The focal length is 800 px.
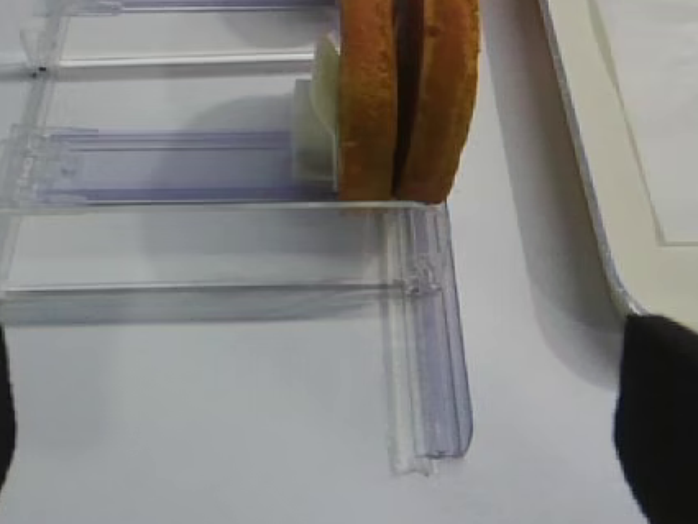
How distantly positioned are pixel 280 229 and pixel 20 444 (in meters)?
0.123

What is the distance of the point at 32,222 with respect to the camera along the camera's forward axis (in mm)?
326

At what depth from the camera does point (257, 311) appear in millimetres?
309

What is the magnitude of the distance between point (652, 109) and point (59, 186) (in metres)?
0.259

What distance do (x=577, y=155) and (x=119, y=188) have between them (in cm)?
19.4

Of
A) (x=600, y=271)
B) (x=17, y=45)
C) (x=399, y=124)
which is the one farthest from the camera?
(x=17, y=45)

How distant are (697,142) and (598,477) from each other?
0.154m

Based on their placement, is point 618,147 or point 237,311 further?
point 618,147

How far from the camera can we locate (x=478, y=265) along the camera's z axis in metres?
0.320

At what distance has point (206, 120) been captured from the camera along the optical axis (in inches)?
13.91

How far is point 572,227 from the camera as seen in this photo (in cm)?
32.9

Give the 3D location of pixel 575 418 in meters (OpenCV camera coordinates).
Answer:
(0.079, 0.054, 0.292)

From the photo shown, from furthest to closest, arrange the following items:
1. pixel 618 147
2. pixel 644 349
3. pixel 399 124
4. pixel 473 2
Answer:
pixel 618 147
pixel 399 124
pixel 473 2
pixel 644 349

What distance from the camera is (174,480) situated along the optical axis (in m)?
0.278

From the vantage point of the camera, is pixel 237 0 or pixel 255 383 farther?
pixel 237 0

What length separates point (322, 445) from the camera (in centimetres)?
28.4

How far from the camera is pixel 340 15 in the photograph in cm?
25.6

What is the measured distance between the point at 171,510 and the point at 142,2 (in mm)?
246

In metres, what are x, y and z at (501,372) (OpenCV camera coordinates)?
(0.055, 0.039, 0.299)

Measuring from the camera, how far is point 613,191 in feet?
1.102

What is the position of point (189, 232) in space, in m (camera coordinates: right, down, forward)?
(-0.065, -0.012, 0.325)

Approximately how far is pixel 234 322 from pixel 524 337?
0.109m

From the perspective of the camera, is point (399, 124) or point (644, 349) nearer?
point (644, 349)
